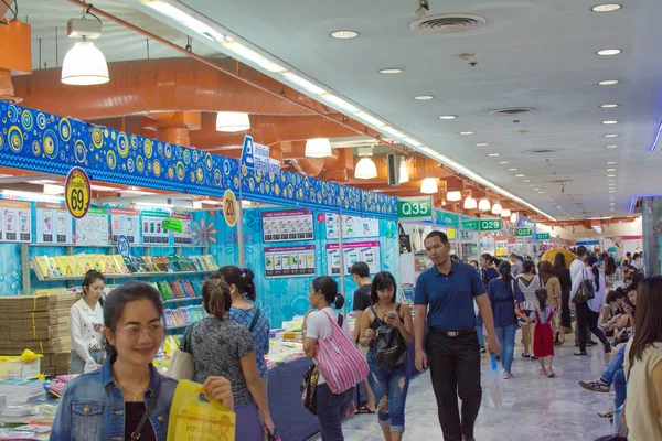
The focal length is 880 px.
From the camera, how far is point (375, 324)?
6.75 metres

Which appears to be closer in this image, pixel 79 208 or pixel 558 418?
pixel 79 208

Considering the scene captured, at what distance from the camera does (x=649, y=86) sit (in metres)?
8.01

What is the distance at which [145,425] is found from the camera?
92.8 inches

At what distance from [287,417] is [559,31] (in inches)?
142

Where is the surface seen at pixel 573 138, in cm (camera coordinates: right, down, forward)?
(320, -108, 1167)

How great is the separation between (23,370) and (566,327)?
12.7 meters

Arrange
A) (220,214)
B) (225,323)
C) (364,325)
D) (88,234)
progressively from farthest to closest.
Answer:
(220,214) > (88,234) > (364,325) > (225,323)

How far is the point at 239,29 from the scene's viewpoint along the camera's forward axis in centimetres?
556

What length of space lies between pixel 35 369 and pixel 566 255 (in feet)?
59.6

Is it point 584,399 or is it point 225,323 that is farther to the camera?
point 584,399

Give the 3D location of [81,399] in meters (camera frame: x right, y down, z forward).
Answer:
(-0.67, 0.48, 2.37)

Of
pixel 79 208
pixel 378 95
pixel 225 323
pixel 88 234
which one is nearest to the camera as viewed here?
pixel 225 323

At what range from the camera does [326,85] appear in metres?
7.51

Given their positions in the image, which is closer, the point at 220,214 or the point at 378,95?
the point at 378,95

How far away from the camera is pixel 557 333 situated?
49.1ft

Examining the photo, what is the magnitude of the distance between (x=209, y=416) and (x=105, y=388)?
0.29m

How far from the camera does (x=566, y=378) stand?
10844 mm

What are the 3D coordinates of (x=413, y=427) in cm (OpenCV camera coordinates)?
(75, 189, 810)

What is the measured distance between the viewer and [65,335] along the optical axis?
25.3 feet

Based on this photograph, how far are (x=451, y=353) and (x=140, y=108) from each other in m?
4.42

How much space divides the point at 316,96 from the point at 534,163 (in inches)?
299

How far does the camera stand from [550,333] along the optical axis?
1123cm
